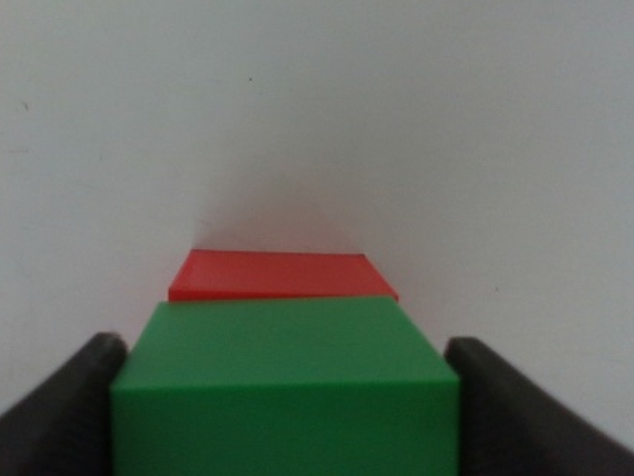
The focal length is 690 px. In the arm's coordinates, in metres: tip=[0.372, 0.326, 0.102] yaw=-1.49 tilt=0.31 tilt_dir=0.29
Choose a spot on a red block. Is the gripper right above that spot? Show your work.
Red block: at (221, 276)
Where the gripper would land: (285, 385)
Error right in the picture ≈ -0.017 m
Error up in the picture ≈ 0.010 m
Picture right, in the arm's axes = (cos(yaw), sin(yaw)) = (cos(-1.49), sin(-1.49)) = (0.081, -0.997)
Picture up, in the arm's axes = (-sin(yaw), cos(yaw)) = (0.997, 0.081)
Move = error right × picture right + error up × picture up = -0.017 × (0.081, -0.997) + 0.010 × (0.997, 0.081) = (0.009, 0.018) m
New position = tip + move = (0.372, 0.326) + (0.009, 0.018) = (0.381, 0.344) m
Distance to move = √(0.009² + 0.018²) = 0.02012 m
Lined up (within 0.02 m)? 0.02012 ≥ 0.02, so no
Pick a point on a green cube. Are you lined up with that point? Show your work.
Green cube: at (282, 387)
Where the gripper would land: (285, 385)
Error right in the picture ≈ -0.001 m
Error up in the picture ≈ 0.004 m
Picture right, in the arm's axes = (cos(yaw), sin(yaw)) = (cos(-1.49), sin(-1.49)) = (0.081, -0.997)
Picture up, in the arm's axes = (-sin(yaw), cos(yaw)) = (0.997, 0.081)
Move = error right × picture right + error up × picture up = -0.001 × (0.081, -0.997) + 0.004 × (0.997, 0.081) = (0.004, 0.001) m
New position = tip + move = (0.372, 0.326) + (0.004, 0.001) = (0.376, 0.327) m
Distance to move = √(0.004² + 0.001²) = 0.004 m
Lined up (within 0.02 m)? 0.004 < 0.02, so yes
